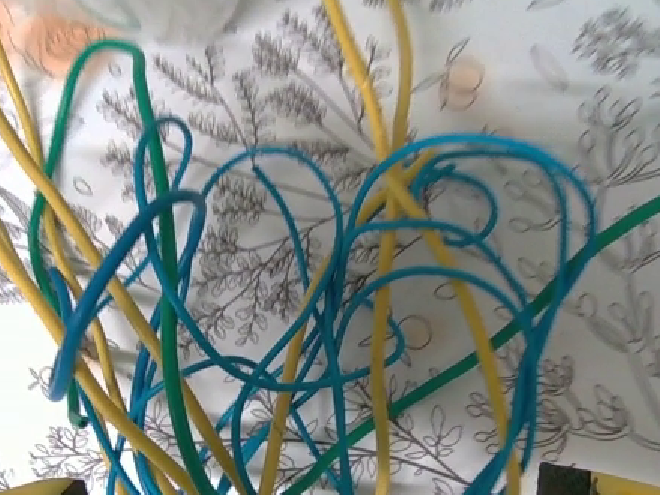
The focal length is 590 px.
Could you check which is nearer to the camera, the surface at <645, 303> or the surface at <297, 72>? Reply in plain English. Weighing the surface at <645, 303> against the surface at <297, 72> for camera distance, the nearer is the surface at <645, 303>.
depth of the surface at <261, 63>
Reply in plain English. The photo places the surface at <261, 63> at a depth of 170 millimetres.
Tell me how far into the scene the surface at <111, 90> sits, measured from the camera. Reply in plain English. The surface at <111, 90> sits 177 millimetres from the camera.
